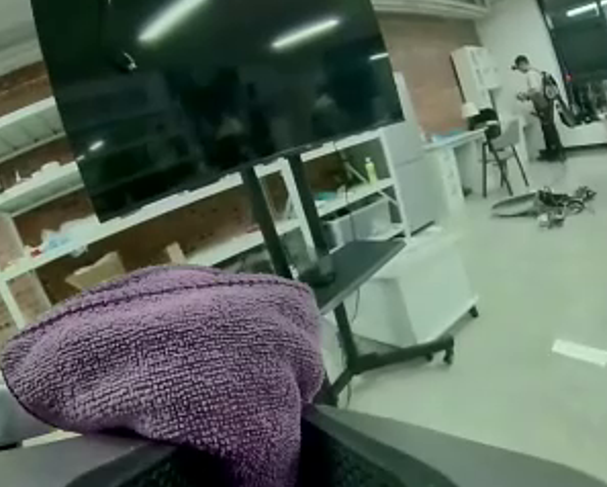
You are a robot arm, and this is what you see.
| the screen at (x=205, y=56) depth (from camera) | 71 cm |
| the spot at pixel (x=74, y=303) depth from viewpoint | 9 cm |
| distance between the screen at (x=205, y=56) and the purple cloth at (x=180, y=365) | 85 cm |
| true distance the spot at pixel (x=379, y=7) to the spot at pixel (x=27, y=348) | 445 cm |
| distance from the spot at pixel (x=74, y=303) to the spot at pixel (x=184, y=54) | 79 cm |
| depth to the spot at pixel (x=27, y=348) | 8 cm |
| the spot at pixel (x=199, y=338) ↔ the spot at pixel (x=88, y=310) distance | 4 cm |
